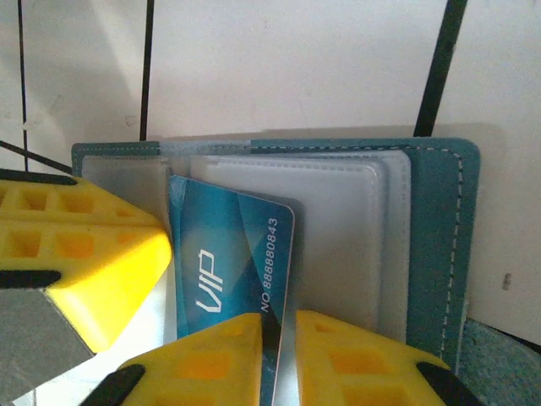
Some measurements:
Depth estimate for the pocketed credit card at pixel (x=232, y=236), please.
9.9 cm
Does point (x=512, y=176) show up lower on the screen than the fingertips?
no
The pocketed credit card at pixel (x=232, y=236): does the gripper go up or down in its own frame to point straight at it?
up
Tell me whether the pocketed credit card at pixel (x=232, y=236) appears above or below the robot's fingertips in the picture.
above
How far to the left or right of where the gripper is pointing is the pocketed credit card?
1.3 cm left
